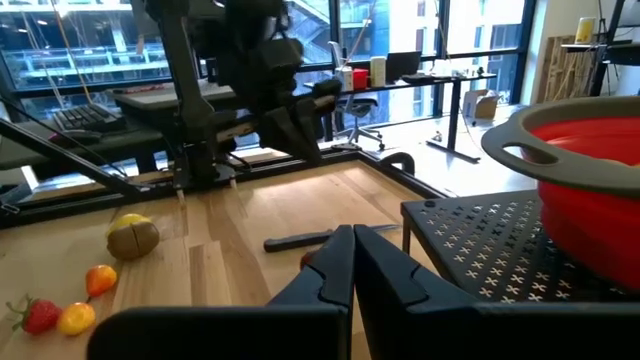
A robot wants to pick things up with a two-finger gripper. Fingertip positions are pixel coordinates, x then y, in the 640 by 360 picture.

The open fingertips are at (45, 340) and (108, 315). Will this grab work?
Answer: Yes

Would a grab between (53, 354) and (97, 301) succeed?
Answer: Yes

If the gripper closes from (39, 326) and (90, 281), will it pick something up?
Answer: No

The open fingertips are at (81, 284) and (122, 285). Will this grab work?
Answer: Yes

